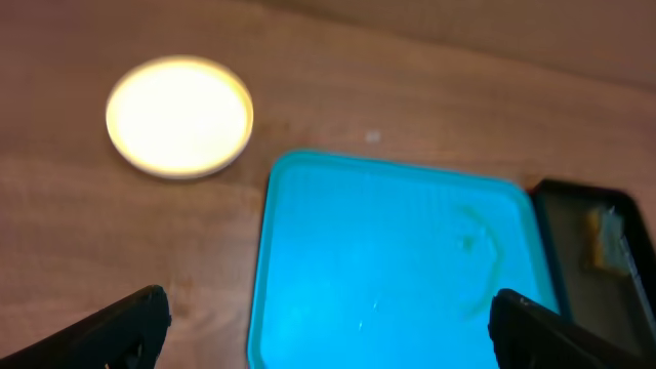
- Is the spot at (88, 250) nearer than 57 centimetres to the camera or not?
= Yes
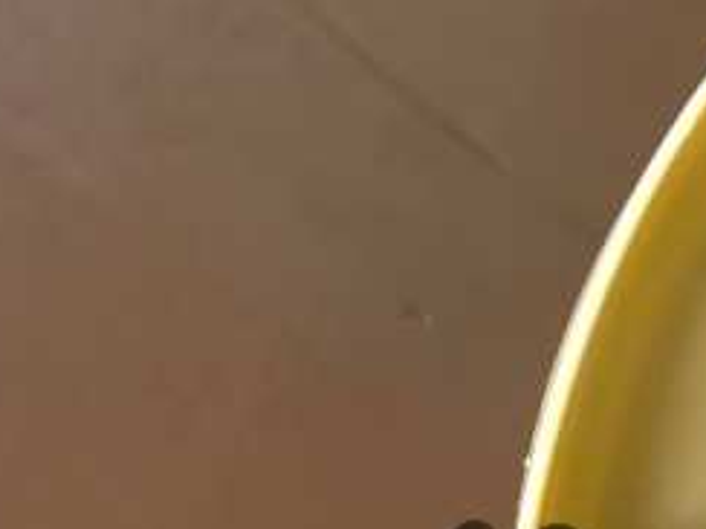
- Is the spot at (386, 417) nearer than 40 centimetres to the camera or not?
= No
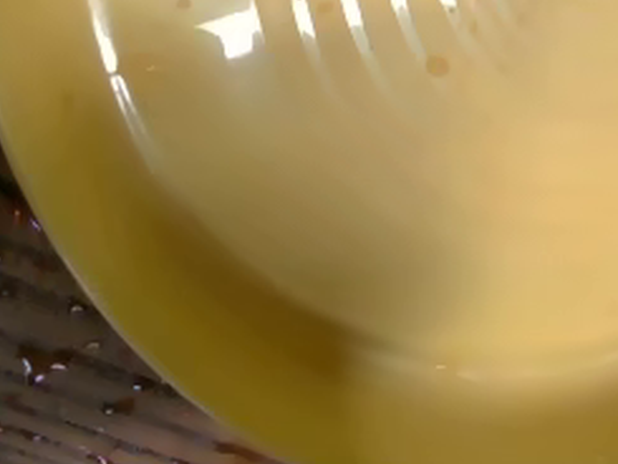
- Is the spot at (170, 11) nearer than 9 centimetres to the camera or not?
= No
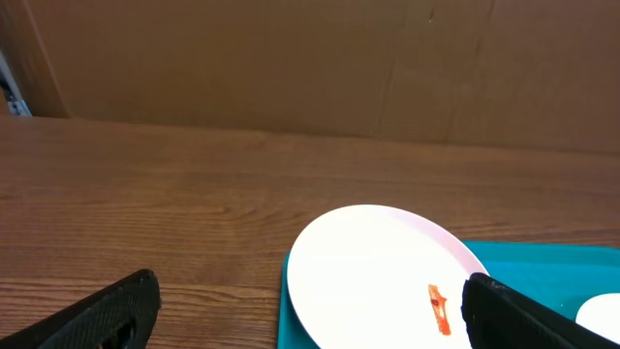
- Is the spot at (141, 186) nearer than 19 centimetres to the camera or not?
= No
